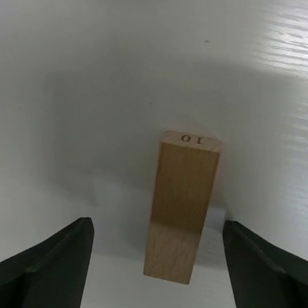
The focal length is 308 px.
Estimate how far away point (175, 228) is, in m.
0.141
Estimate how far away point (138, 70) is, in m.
0.123
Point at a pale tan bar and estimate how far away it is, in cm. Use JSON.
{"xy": [183, 210], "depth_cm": 13.5}
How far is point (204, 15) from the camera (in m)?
0.109
